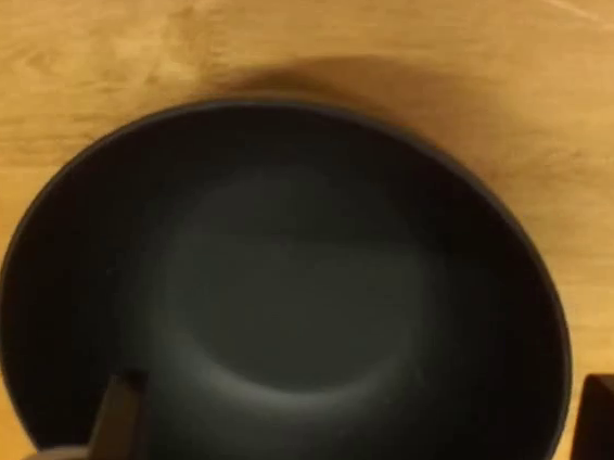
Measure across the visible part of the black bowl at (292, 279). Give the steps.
Actual size: about 16.5 cm
Edge pixels: (32, 203), (556, 443)
Apparent size = sqrt((556 - 32)^2 + (443 - 203)^2) = 576 px
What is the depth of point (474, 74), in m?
0.25
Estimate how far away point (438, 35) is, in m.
0.25
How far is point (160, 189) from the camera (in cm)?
26.1
